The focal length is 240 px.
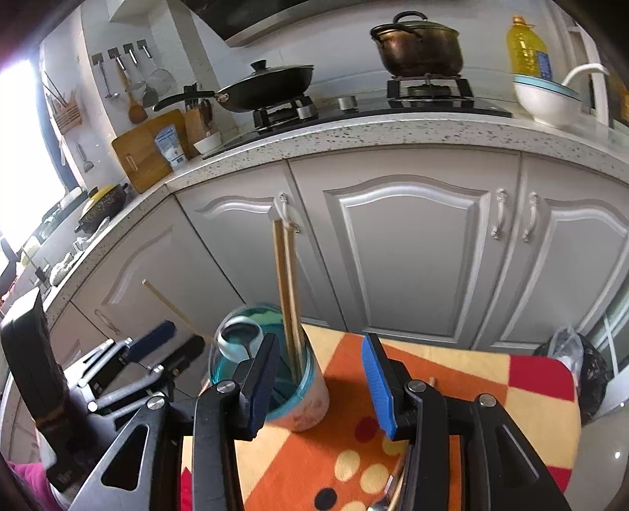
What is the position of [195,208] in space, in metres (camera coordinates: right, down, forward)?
(-0.373, -0.218, 0.659)

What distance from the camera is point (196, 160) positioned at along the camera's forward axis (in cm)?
70.3

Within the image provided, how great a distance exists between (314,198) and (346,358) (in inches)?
12.90

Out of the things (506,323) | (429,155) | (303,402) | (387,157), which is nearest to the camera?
(303,402)

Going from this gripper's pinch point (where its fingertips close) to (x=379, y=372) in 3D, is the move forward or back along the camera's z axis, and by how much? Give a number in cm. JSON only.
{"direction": "back", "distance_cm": 3.8}

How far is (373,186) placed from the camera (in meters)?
0.421

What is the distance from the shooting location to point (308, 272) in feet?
2.267

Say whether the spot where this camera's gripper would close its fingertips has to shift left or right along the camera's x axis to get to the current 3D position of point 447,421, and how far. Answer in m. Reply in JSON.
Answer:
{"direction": "right", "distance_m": 0.040}

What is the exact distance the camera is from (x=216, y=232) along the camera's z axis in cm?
71.2

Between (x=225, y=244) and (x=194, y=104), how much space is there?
639 mm

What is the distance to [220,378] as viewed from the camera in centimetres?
23.8

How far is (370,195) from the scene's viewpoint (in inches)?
17.26

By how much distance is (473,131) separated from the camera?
0.819ft

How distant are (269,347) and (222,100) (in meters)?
0.715

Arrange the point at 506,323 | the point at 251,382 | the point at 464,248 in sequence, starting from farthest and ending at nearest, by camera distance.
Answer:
the point at 506,323
the point at 464,248
the point at 251,382

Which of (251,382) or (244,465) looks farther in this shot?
(244,465)

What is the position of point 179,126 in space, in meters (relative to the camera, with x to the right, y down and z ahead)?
(-0.603, -0.671, 0.783)

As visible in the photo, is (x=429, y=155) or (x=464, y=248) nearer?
(x=429, y=155)

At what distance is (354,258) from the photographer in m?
0.582

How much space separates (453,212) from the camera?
38.8 cm

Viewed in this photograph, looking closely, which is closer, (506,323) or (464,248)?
(464,248)

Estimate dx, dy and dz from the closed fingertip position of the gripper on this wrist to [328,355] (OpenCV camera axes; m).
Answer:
(0.016, 0.079, 0.222)

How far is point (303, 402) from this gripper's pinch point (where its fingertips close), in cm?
11.1

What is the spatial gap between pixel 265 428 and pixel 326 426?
0.088 meters

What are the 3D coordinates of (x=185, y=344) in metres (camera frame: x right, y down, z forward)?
(-0.099, 0.050, 0.158)

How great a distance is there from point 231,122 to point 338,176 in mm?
867

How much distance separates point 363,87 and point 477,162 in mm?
653
